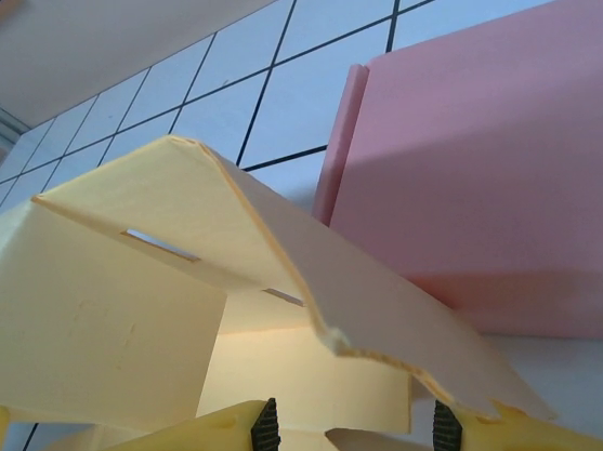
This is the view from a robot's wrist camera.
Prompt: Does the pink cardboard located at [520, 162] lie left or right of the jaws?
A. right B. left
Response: A

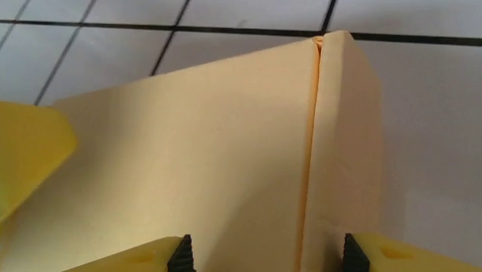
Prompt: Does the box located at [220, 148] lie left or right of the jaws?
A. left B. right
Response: A

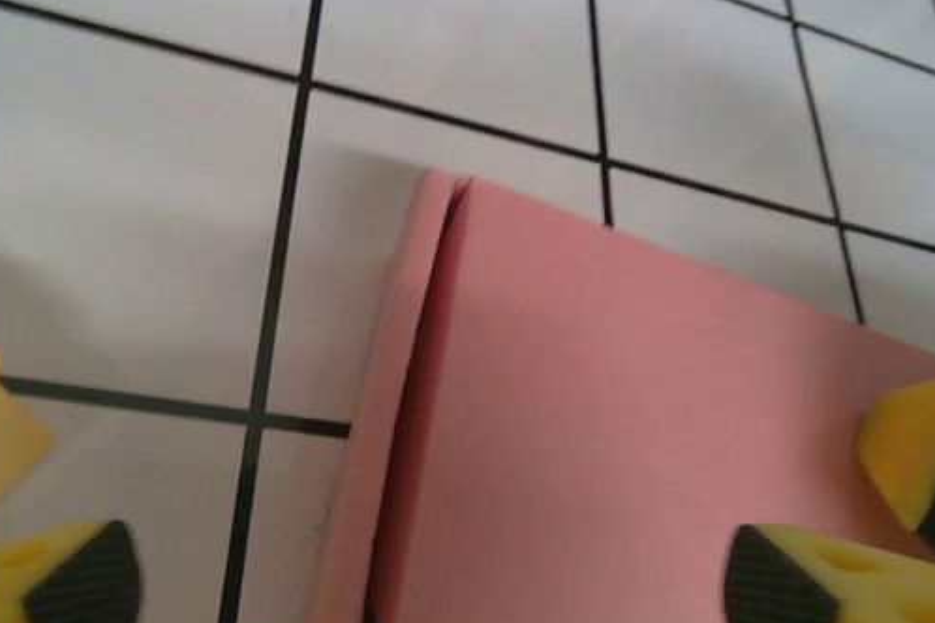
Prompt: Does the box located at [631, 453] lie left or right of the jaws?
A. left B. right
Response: B

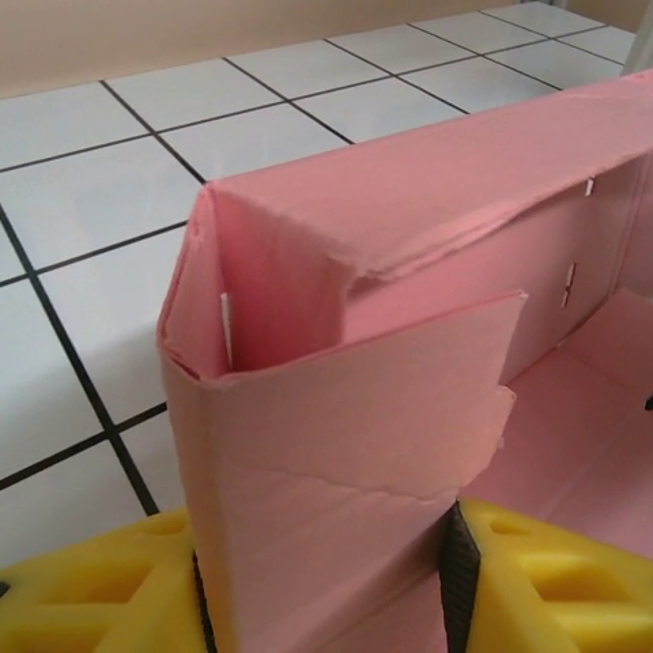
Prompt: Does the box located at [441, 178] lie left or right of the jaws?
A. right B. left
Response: A

